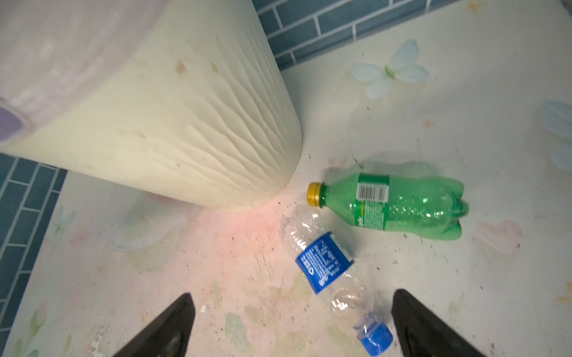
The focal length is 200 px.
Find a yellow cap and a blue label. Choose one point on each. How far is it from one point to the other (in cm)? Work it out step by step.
Yellow cap: pixel (314, 186), depth ≈ 25.9 cm
Blue label: pixel (324, 261), depth ≈ 21.5 cm
Gap in the image plane ≈ 7.4 cm
Depth gap = 25.9 − 21.5 = 4.4 cm
Distance = √(gap in the image plane² + depth gap²) = √(7.4² + 4.4²) = 8.6 cm
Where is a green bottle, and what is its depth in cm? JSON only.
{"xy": [420, 206], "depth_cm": 19.7}
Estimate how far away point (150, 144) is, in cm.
14.8
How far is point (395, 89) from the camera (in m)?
0.31
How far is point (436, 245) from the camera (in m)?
0.23
